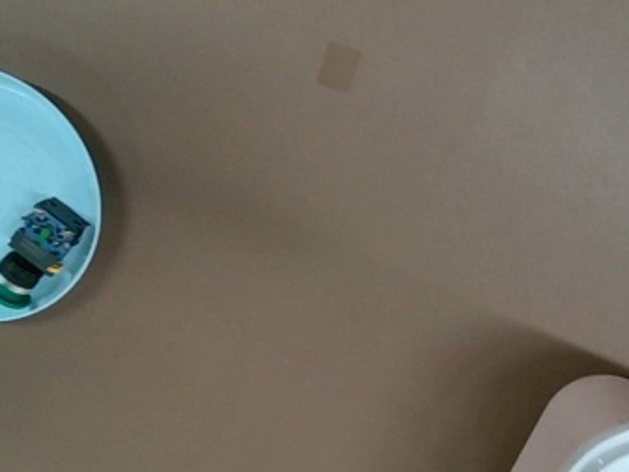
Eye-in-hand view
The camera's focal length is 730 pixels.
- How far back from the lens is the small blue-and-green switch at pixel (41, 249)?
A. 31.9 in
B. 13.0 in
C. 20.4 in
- C. 20.4 in
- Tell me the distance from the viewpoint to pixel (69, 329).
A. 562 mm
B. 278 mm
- A. 562 mm
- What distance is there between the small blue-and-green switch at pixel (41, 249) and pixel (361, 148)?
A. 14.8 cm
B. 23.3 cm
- B. 23.3 cm
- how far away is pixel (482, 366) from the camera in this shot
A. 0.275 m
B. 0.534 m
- B. 0.534 m
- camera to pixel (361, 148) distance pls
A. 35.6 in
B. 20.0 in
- B. 20.0 in
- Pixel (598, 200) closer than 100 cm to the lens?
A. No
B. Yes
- B. Yes
